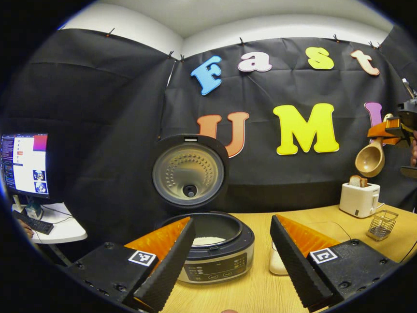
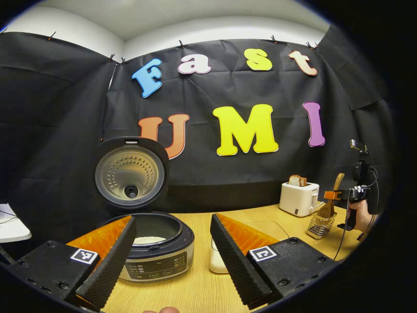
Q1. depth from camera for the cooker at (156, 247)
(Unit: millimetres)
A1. 216 millimeters from the camera.

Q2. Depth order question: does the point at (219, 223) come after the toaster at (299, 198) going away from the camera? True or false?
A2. False

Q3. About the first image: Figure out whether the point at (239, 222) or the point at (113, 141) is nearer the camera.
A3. Looks like the point at (239, 222).

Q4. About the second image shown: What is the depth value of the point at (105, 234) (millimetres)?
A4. Somewhere near 84 millimeters.

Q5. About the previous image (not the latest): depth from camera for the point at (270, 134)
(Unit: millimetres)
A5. The depth is 736 millimeters.

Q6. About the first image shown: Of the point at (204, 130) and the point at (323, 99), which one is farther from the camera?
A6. The point at (204, 130).

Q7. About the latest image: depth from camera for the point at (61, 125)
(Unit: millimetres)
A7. Close to 540 millimeters.

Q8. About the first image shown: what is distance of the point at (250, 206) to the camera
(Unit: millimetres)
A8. Depth: 773 millimeters.

